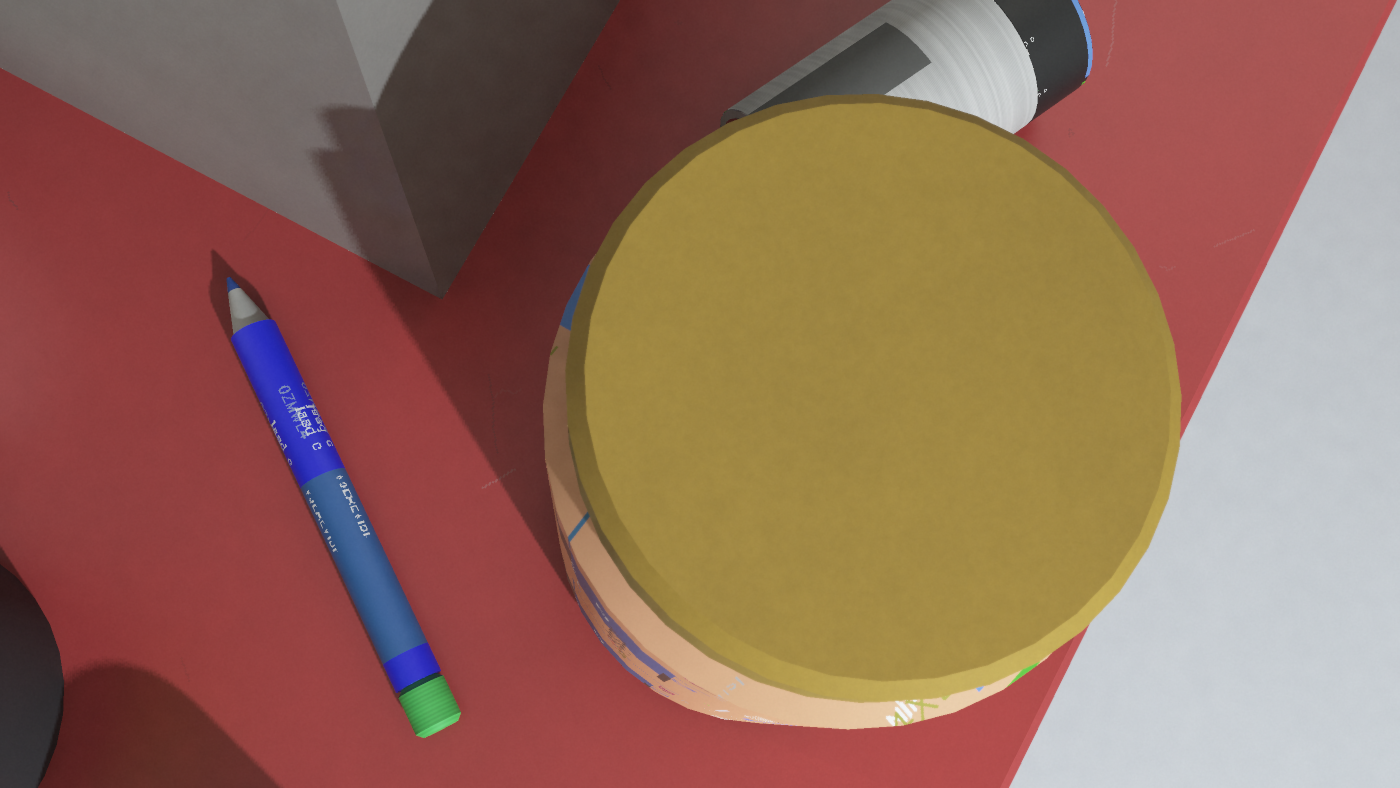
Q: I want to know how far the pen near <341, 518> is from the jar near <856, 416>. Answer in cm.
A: My estimate is 12.4 cm.
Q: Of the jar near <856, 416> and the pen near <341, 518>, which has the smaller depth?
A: The jar, it seems.
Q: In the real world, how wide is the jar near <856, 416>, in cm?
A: It measures about 7.1 cm.
